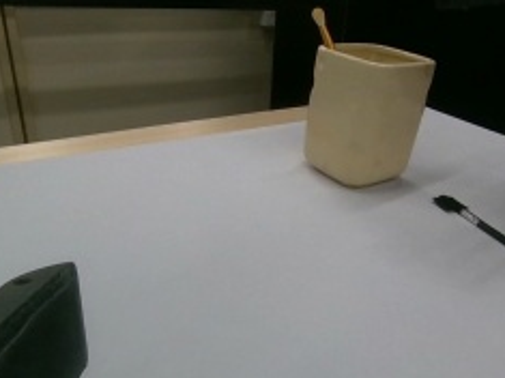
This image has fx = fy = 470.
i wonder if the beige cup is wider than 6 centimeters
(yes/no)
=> Yes
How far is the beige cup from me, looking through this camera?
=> Roughly 36.9 centimeters from the viewpoint.
